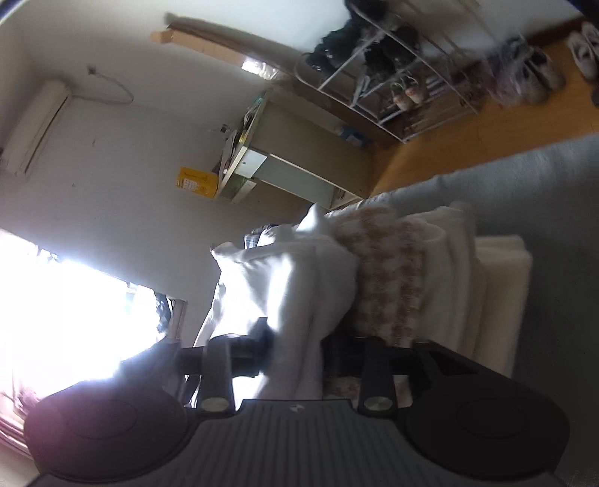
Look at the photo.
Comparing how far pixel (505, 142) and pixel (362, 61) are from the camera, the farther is pixel (362, 61).
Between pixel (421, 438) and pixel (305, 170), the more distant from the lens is pixel (305, 170).
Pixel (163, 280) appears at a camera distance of 180 centimeters.
